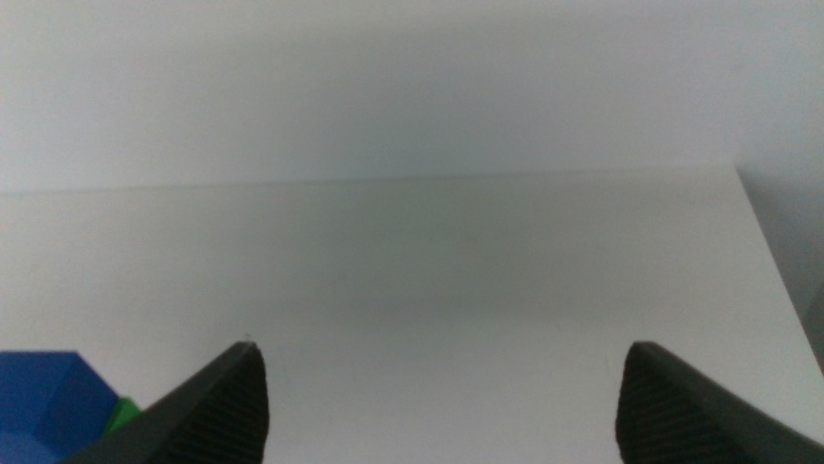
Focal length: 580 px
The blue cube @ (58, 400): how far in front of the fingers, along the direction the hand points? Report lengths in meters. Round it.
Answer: About 0.17 meters.
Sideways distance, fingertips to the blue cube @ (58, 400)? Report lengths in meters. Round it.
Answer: Left 0.20 meters.
